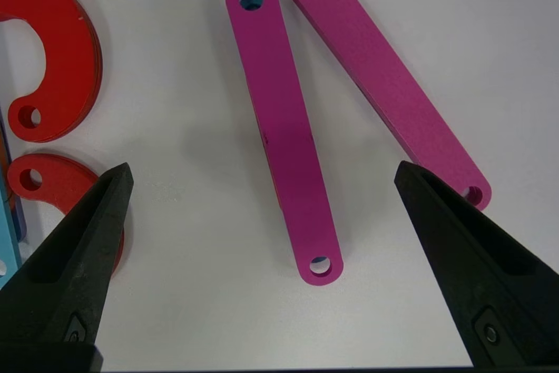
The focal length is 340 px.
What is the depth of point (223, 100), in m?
0.14
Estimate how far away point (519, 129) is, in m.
0.14
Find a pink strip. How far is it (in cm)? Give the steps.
Location: (266, 57)
Edge pixels: (264, 145), (311, 132)
Size in the image = √((311 - 264)² + (145 - 132)²) = 49 px
Actual size ≈ 2.0 cm
Depth = focal length × actual size / size in the image = 340 × 2.0 / 49 = 13.9 cm
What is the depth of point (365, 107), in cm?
14.4
